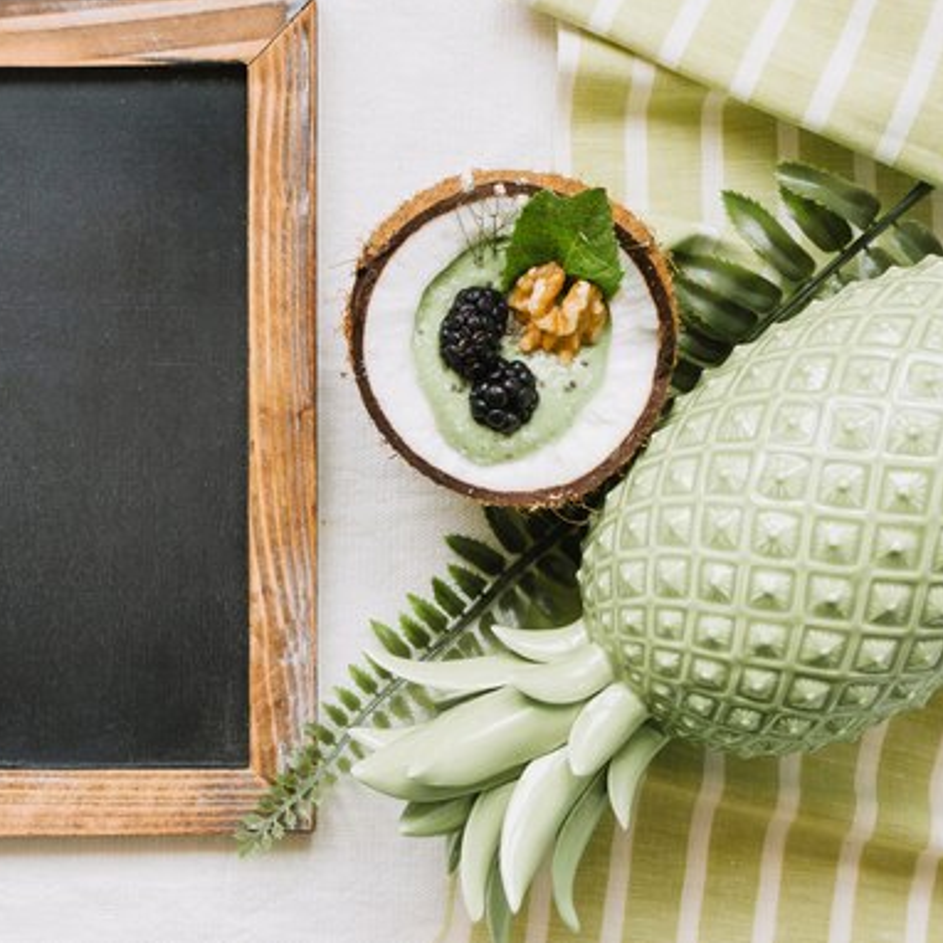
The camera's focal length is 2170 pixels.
Set the gripper width for the blackberry at column 472, row 332: how wide is it? (in centimetres)
1.8 centimetres.

Where along the depth axis is the walnut half at column 556, row 312, counting from the camera?
A: 64.7 centimetres B: 20.0 centimetres C: 116.3 centimetres D: 35.9 centimetres
A

how wide would u say the coconut shell rim at column 475, row 193 is
A: 10.2 centimetres B: 4.6 centimetres
A

For the log: distance between the coconut shell rim at column 475, row 193 and the walnut half at column 556, row 312?
A: 7.3 centimetres B: 4.3 centimetres
B

